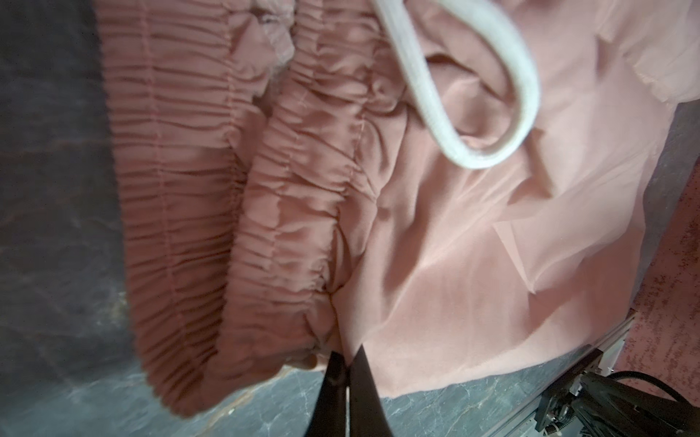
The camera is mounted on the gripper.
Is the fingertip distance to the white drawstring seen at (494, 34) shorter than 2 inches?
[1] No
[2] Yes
1
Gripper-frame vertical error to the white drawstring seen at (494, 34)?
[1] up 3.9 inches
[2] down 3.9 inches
1
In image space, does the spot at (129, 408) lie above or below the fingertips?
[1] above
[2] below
2
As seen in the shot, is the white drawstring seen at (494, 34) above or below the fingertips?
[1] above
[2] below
1
